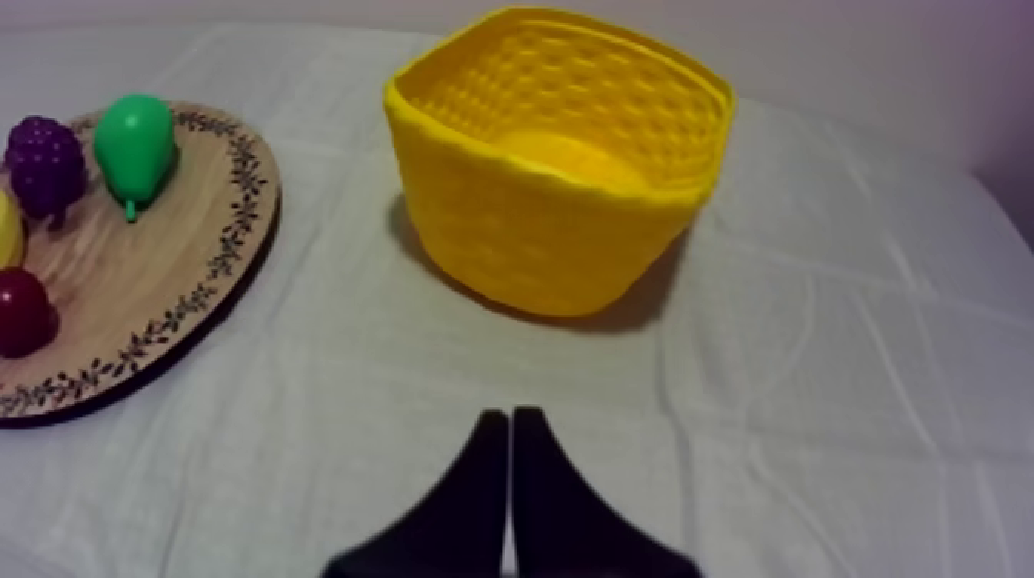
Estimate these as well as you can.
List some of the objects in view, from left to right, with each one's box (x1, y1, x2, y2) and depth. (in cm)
1. round wooden board: [0, 103, 280, 427], 29.1 cm
2. purple toy grapes: [5, 117, 86, 228], 30.3 cm
3. green toy pear: [94, 95, 178, 223], 32.1 cm
4. yellow basket: [385, 8, 735, 315], 45.3 cm

